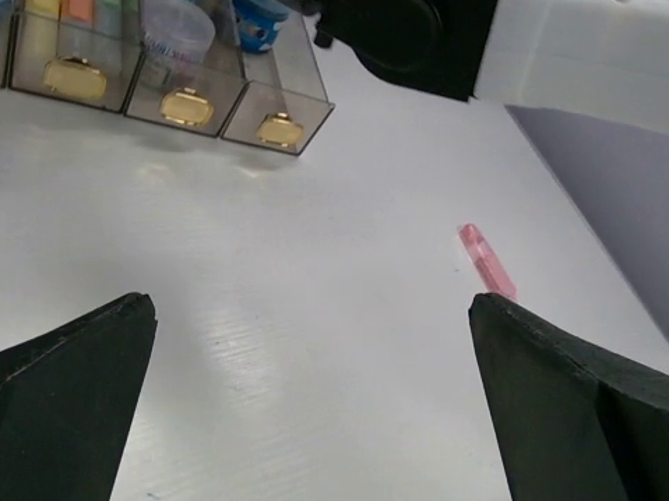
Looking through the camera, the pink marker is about fifty-four centimetres away.
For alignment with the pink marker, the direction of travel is right.
